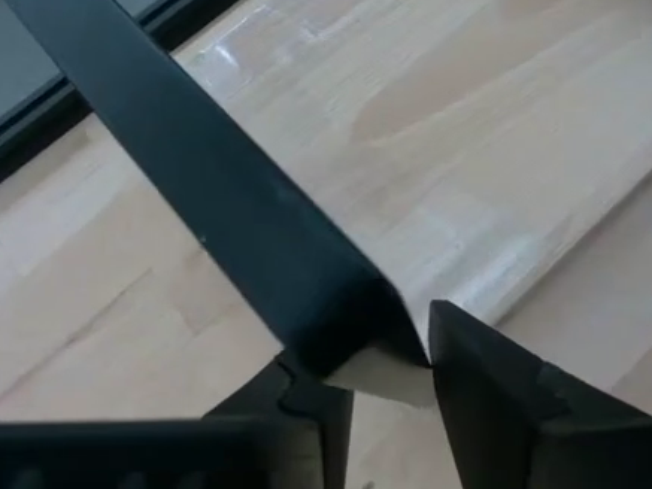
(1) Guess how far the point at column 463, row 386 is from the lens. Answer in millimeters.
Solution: 83 millimeters.
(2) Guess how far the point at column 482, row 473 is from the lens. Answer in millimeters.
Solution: 75 millimeters.
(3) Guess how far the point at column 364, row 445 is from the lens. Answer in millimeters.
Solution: 205 millimeters.
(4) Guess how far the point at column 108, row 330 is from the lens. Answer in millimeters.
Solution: 251 millimeters.
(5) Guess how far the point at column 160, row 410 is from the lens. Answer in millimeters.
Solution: 231 millimeters.
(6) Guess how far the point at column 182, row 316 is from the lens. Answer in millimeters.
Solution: 244 millimeters.
